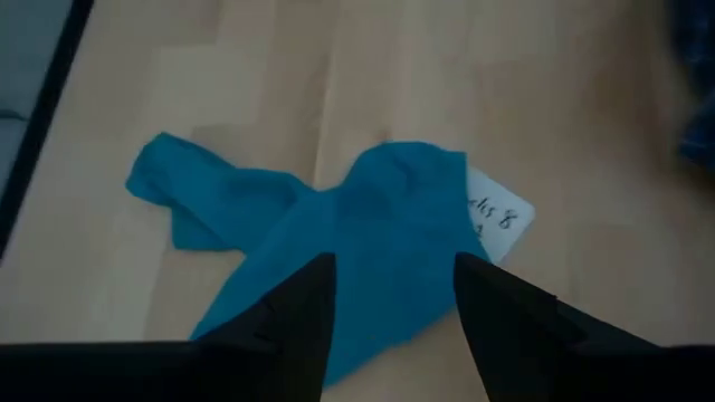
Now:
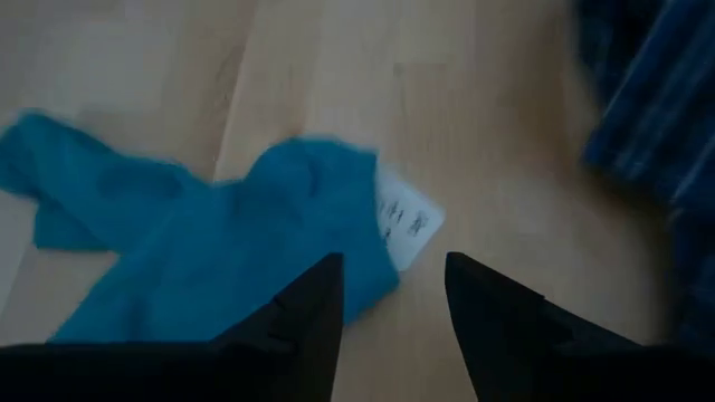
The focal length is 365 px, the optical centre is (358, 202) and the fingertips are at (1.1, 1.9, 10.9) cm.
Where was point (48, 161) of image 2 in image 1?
[182, 175]
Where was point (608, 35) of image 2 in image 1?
[706, 19]
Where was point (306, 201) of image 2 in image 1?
[402, 201]
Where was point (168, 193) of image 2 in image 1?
[280, 198]
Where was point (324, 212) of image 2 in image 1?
[423, 212]
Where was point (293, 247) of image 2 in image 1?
[397, 244]
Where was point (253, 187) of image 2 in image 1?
[352, 189]
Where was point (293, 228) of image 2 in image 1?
[395, 227]
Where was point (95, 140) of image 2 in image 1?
[211, 153]
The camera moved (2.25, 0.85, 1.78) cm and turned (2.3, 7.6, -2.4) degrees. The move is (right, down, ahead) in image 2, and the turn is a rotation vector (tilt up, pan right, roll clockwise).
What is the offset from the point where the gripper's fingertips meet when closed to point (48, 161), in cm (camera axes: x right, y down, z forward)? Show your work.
Same point in image 1: (182, 175)
Lens distortion: small
With the camera's turn undone = (182, 175) rotated by (-2.3, -7.6, 2.4) degrees = (120, 179)
Parallax in x = 120 - 48 = 72 px
Pixels from centre = 120 - 358 = -238 px
Depth = (focal length × move right - pixels from centre × move ahead) / parallax = (365 × 2.25 - (-238) × 1.78) / 72 = (821.25 - (-423.64)) / 72 = 1244.89 / 72 = 17.3 cm
Right of the camera ≈ -14.9 cm
Down from the camera ≈ -2.0 cm
From the fingertips = (right, down, depth) - fingertips = (-14.9, -2.0, 17.3) - (1.1, 1.9, 10.9) = (-16.0, -3.9, 6.4) cm
Would closing now pinch that exact spot? no
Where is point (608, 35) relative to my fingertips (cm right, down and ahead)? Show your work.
Same point in image 1: (706, 19)
Lens distortion: small
With the camera's turn undone = (706, 19) rotated by (-2.3, -7.6, 2.4) degrees = (625, 67)
Parallax in y = 67 - 35 = 32 px
Pixels from centre = 67 - 202 = -135 px
Depth = (focal length × move down - pixels from centre × move ahead) / parallax = (365 × 0.85 - (-135) × 1.78) / 32 = (310.25 - (-240.3)) / 32 = 550.55 / 32 = 17.2 cm
Right of the camera ≈ 12.0 cm
Down from the camera ≈ -8.0 cm
From the fingertips = (right, down, depth) - fingertips = (12.0, -8.0, 17.2) - (1.1, 1.9, 10.9) = (10.9, -9.9, 6.3) cm
Would closing now pinch that exact spot? no
